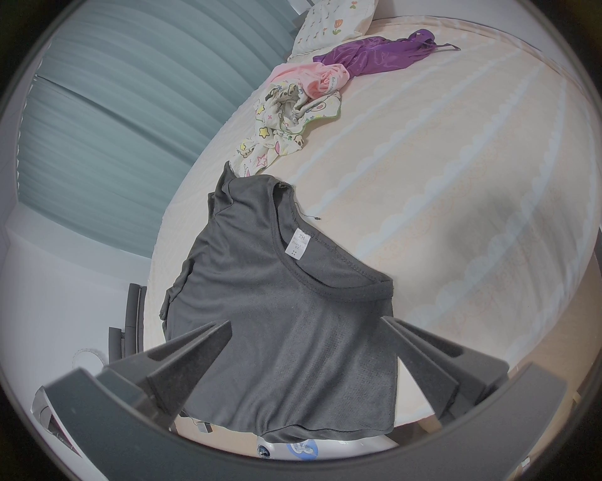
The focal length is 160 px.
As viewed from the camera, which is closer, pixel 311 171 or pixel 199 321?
pixel 311 171

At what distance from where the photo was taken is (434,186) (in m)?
0.120

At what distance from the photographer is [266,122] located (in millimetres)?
249

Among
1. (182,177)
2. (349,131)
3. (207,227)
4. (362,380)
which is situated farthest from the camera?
(182,177)

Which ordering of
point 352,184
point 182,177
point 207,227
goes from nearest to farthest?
point 352,184
point 207,227
point 182,177

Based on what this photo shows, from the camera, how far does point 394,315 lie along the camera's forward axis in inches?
4.41

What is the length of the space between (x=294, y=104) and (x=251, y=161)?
139 millimetres

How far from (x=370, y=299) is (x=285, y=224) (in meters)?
0.137

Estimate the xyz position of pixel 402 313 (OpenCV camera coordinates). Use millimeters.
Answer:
(80, 58, 109)

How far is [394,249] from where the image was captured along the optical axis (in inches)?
5.08

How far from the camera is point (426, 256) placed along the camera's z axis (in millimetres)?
111

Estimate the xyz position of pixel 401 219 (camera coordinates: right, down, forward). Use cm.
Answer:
(9.1, -2.0, 13.3)

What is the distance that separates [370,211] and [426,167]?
0.076 metres

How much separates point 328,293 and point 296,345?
0.063 metres

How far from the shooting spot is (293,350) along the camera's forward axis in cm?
14.7

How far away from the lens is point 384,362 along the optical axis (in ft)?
0.323

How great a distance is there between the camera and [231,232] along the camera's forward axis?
27.2 cm

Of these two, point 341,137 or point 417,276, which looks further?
point 341,137

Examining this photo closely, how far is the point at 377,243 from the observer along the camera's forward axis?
5.50 inches

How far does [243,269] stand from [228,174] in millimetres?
226

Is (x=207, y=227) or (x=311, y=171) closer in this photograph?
(x=311, y=171)

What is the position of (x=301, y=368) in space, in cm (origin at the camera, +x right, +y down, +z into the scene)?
(0.1, 12.5, 13.4)

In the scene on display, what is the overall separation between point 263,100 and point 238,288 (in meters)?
0.350
